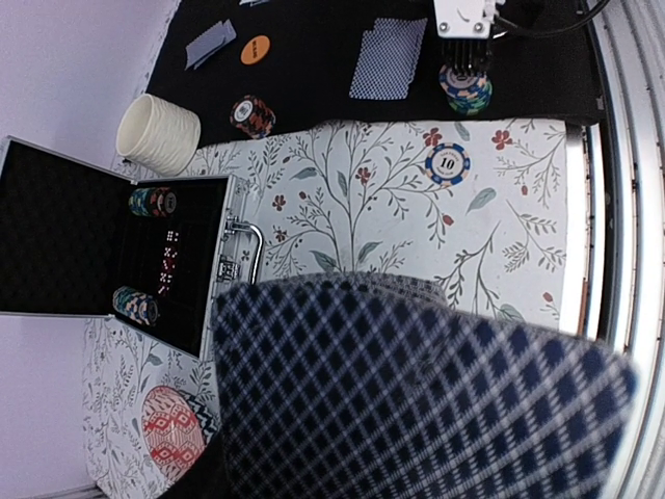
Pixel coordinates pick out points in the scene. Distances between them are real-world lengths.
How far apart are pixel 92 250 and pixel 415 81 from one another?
1.484ft

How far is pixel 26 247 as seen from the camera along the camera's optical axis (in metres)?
0.32

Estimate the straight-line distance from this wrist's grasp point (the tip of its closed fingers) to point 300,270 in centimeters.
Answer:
25.1

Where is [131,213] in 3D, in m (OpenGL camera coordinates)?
(-0.280, 0.044, -0.446)

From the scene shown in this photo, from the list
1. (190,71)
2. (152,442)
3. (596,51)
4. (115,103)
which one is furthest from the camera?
(115,103)

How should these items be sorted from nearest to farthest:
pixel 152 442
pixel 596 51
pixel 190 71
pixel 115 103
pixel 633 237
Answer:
pixel 633 237
pixel 596 51
pixel 152 442
pixel 190 71
pixel 115 103

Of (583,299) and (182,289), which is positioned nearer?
(583,299)

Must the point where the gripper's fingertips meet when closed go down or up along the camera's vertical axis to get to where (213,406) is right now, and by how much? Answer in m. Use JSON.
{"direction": "down", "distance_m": 0.137}

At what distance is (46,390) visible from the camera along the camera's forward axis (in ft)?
1.53

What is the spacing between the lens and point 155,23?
0.60 m

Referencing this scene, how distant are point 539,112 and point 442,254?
15.0 cm

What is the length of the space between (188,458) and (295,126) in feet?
1.34

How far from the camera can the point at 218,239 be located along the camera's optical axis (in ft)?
1.17

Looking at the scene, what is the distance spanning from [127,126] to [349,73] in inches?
12.22

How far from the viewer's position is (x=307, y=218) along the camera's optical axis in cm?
34.7

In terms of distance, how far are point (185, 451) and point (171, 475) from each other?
3.8cm

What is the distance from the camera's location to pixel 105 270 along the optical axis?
43.5 cm

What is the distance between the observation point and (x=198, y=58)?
1.592 ft

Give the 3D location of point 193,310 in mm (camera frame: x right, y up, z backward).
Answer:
(-154, -74, -378)

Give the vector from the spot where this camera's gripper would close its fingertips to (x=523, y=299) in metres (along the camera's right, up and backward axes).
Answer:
(0.150, 0.009, -0.151)

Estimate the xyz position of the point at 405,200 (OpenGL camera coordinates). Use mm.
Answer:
(67, 39, -304)

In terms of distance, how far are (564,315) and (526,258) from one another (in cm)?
5.5

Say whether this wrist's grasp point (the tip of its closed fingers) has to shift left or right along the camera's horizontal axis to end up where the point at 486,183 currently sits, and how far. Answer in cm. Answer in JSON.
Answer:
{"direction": "right", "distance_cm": 13.0}

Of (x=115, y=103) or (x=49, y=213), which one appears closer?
(x=49, y=213)

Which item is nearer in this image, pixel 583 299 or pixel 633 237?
pixel 633 237

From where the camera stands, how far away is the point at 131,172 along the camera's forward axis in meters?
0.53

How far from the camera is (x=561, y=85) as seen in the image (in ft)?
0.79
